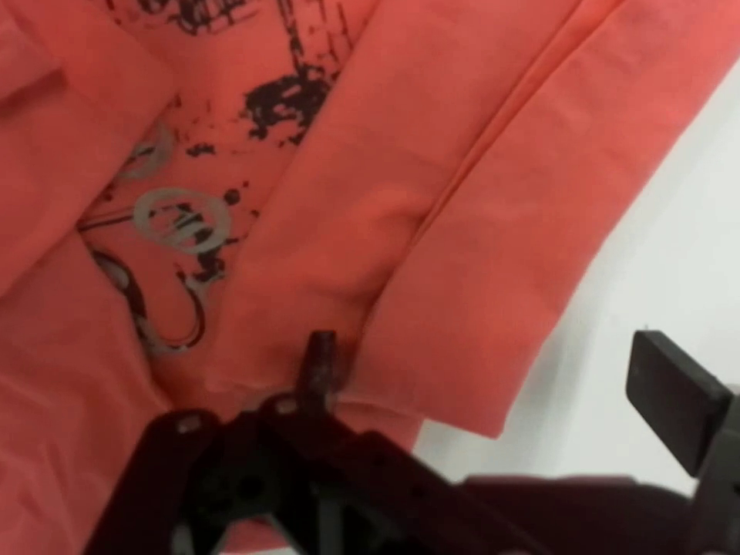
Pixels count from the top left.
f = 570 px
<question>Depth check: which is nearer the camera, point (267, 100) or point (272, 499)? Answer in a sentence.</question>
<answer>Comparing point (267, 100) and point (272, 499), the smaller distance from the camera belongs to point (272, 499).</answer>
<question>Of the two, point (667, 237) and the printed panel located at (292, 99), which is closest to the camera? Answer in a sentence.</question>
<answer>In this photo, of point (667, 237) and the printed panel located at (292, 99), the one closer to the camera is the printed panel located at (292, 99).</answer>
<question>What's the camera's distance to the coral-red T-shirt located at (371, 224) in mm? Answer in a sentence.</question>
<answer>The coral-red T-shirt located at (371, 224) appears at a camera distance of 160 millimetres.</answer>
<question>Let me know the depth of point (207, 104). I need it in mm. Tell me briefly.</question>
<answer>From the lens, point (207, 104) is about 144 millimetres away.</answer>
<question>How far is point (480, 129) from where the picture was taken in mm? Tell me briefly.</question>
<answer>The camera depth at point (480, 129) is 154 millimetres.</answer>
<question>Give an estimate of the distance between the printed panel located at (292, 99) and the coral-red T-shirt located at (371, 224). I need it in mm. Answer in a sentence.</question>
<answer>A straight line from the printed panel located at (292, 99) to the coral-red T-shirt located at (371, 224) would be 39 millimetres long.</answer>
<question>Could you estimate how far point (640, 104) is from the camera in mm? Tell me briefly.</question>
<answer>The camera is separated from point (640, 104) by 152 millimetres.</answer>
